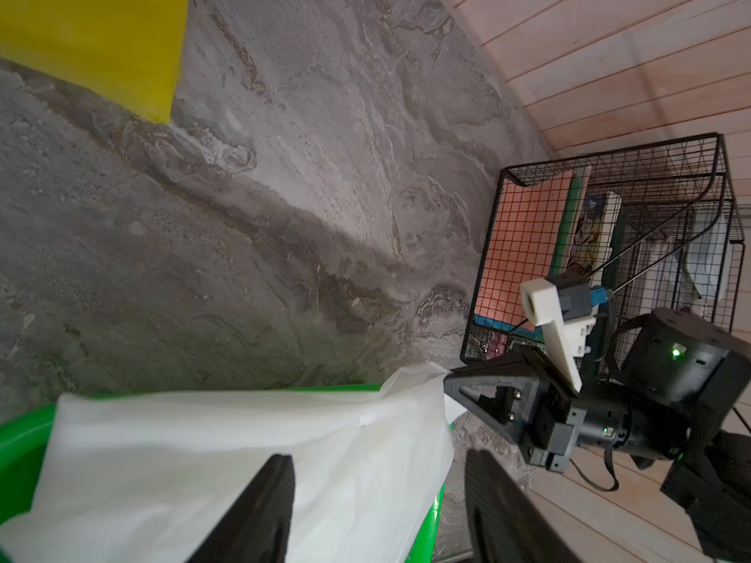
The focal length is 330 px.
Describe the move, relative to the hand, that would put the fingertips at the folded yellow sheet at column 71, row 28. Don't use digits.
left nineteen centimetres, up twelve centimetres and forward eighteen centimetres
